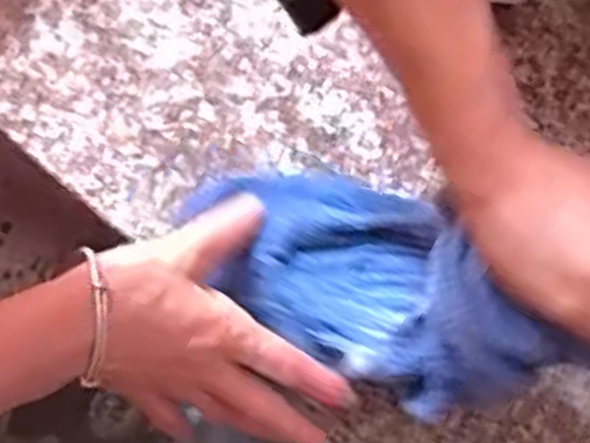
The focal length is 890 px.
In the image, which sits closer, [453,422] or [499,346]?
[499,346]

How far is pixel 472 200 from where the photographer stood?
338 mm

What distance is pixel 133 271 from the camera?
1.299 feet

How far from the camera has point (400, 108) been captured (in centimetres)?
48.4

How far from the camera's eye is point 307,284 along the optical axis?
1.455 ft

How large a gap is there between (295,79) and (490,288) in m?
0.177

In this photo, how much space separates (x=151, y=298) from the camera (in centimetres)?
39.4

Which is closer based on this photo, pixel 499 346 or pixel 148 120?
pixel 499 346

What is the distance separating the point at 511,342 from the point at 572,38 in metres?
0.217

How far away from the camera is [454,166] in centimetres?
33.3

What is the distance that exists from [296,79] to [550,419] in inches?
9.02

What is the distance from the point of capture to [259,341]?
42.1cm

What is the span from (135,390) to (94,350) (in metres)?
0.066

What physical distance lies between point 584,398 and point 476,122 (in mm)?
222

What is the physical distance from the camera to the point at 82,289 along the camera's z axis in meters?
0.381

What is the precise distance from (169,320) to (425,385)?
0.119 metres

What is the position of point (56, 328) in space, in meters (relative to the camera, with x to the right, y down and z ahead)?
(-0.096, 0.044, 0.369)

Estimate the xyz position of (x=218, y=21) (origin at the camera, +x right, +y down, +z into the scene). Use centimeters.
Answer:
(-3.9, -10.4, 48.0)

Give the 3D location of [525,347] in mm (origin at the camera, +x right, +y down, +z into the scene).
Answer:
(95, 51, 357)

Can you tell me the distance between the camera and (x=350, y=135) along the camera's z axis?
1.580ft
